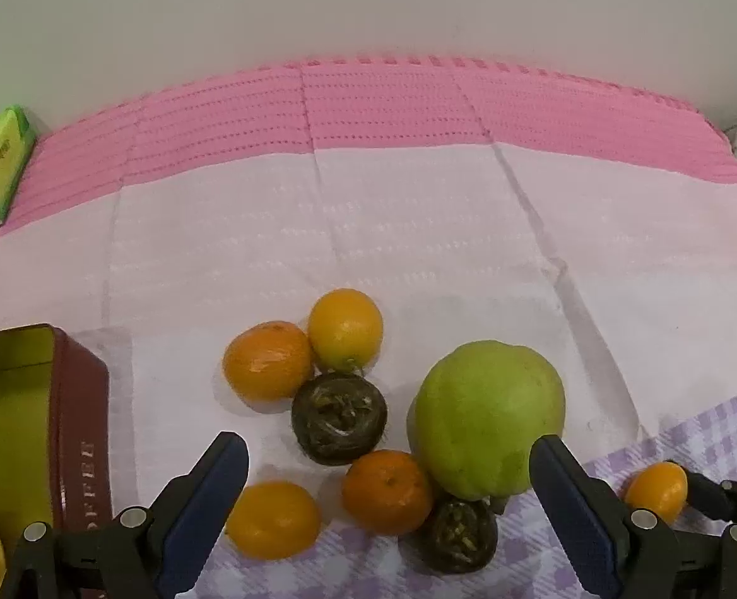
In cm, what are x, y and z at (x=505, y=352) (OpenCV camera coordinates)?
(5.3, 2.0, 14.2)

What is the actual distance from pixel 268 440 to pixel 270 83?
1.011 ft

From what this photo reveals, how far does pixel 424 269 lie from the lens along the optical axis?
226mm

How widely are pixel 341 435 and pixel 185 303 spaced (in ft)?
0.394

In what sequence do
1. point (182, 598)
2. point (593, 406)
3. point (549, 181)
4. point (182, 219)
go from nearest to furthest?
point (182, 598) < point (593, 406) < point (182, 219) < point (549, 181)

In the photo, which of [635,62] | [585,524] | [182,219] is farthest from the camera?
[635,62]

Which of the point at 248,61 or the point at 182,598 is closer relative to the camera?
the point at 182,598

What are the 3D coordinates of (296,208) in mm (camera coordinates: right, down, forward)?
(-46, -59, 244)

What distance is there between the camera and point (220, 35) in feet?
0.943

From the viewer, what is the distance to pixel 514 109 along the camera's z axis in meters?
0.320

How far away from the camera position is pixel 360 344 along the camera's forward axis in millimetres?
172

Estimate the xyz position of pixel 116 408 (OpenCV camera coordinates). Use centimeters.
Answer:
(-14.0, 5.6, 17.4)

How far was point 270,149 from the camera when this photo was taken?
0.270m

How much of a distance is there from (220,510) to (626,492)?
0.679 feet

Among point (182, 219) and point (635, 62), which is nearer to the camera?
point (182, 219)

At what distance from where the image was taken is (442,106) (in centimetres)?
31.2

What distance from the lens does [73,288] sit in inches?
8.19

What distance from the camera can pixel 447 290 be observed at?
0.220 metres

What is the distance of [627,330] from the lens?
0.214 m

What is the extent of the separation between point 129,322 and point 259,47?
284 mm

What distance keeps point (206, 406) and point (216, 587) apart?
9.2 centimetres

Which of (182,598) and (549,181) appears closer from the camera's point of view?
(182,598)

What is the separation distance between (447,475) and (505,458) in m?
0.026
